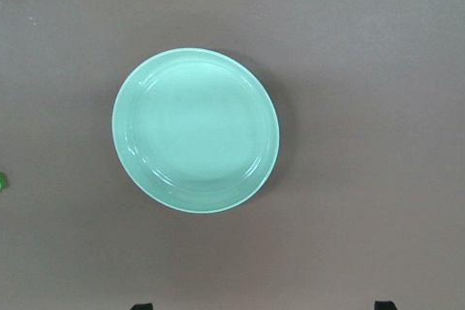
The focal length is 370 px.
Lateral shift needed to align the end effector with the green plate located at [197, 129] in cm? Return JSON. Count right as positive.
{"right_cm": -10}
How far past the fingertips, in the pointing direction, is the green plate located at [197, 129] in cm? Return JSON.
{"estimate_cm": 31}
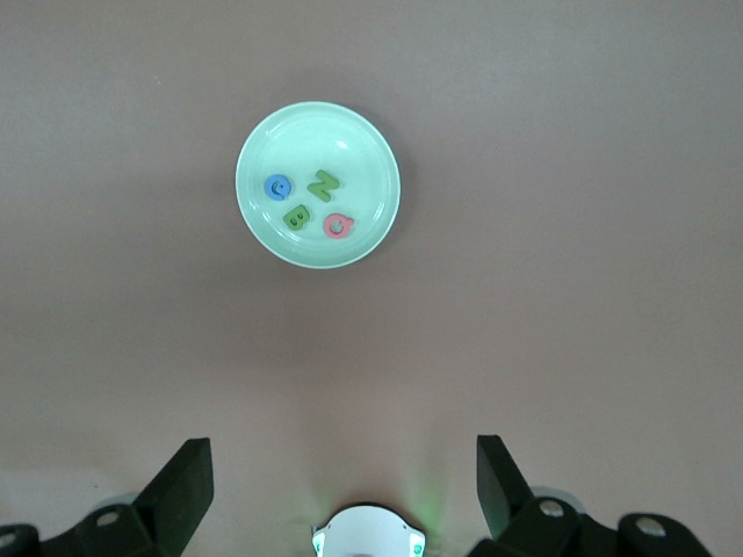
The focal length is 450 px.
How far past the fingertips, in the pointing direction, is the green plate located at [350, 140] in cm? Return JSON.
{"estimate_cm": 40}
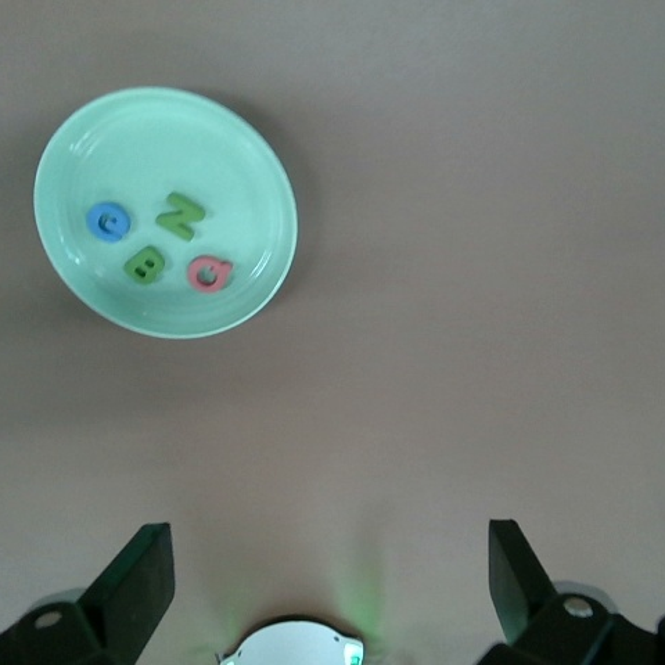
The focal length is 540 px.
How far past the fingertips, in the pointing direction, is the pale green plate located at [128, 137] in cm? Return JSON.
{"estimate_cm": 27}
